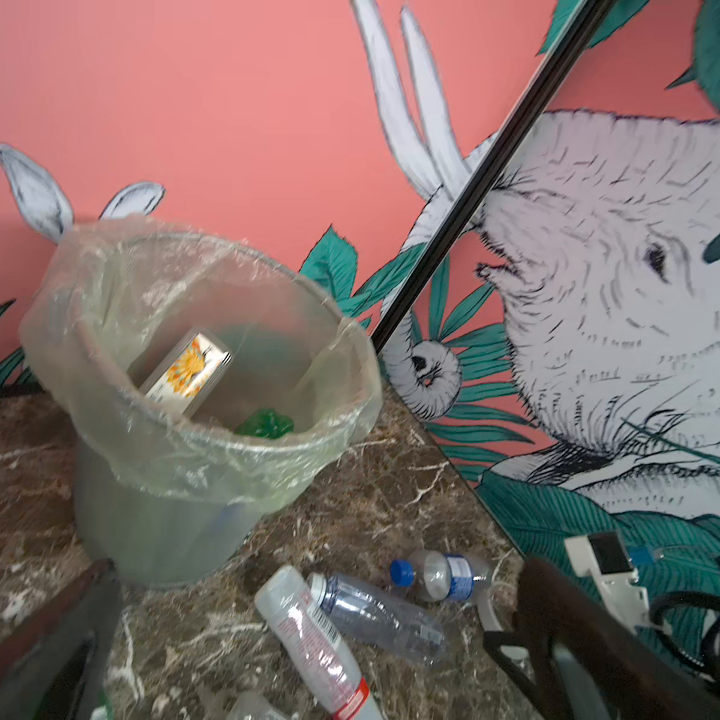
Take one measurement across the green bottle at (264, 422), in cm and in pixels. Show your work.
Actual size ~ 5.4 cm
Edges: (246, 420), (294, 427)
Size in the image = sqrt((294 - 246)**2 + (427 - 420)**2) = 49 px
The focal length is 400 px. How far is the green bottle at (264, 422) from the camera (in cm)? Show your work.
Distance = focal length * actual size / size in the image = 400 * 5.4 / 49 = 44.1 cm
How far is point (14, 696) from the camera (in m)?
0.062
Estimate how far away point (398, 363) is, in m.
0.999
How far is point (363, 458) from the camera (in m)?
0.724
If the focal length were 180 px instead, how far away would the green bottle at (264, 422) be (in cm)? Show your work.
Distance = focal length * actual size / size in the image = 180 * 5.4 / 49 = 19.8 cm
